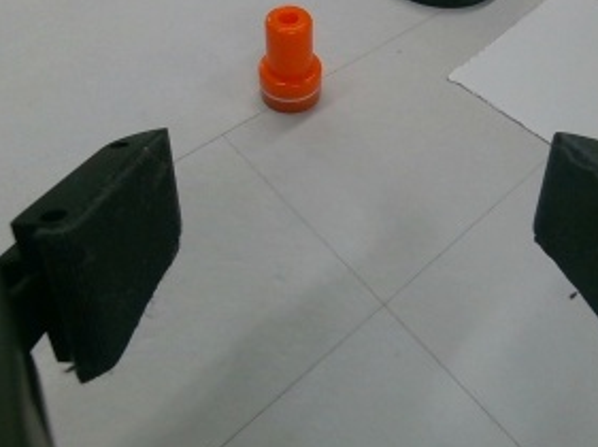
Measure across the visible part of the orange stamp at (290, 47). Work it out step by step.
Real span: about 4.0 cm
Endpoints: (290, 5), (290, 111)
Span in pixels = 111 - 5 = 106 px
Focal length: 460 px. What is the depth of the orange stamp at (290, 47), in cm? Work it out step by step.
Distance = focal length * real span / span in pixels = 460 * 4.0 / 106 = 17.4 cm
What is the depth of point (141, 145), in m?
0.090
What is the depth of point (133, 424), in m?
0.125
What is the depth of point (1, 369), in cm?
4.9
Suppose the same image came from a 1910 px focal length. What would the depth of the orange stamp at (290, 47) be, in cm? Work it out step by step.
Distance = focal length * real span / span in pixels = 1910 * 4.0 / 106 = 72.1 cm
